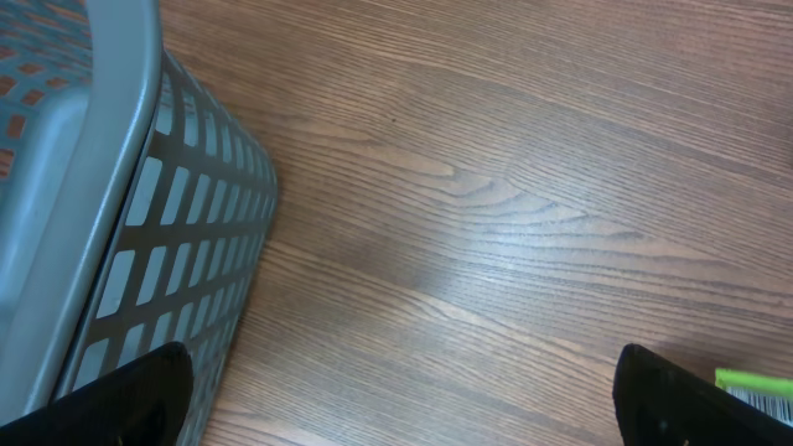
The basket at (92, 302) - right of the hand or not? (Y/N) N.
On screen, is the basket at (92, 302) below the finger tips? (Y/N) N.
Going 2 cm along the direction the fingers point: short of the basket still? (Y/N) Y.
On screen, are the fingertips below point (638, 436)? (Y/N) N.
